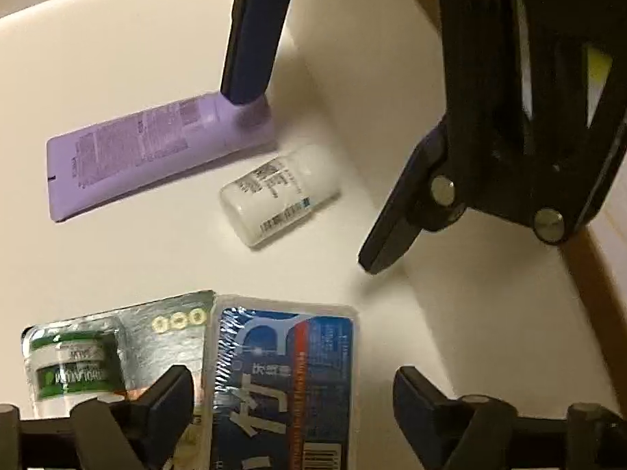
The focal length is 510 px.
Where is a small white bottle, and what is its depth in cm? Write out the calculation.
Location: (277, 196)
Opposite edges: (231, 224), (335, 162)
Apparent size = √((335 − 231)² + (224 − 162)²) = 121 px
Actual size ≈ 5.3 cm
Distance from the camera = focal length × actual size / apparent size = 510 × 5.3 / 121 = 22.3 cm
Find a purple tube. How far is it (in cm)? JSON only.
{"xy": [142, 151], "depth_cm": 21.4}
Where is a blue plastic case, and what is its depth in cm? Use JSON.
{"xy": [285, 397], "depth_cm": 17.1}
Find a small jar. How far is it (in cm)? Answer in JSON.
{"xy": [79, 362], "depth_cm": 17.6}
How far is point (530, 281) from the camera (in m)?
0.133
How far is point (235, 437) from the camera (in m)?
0.165
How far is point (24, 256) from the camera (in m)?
0.210
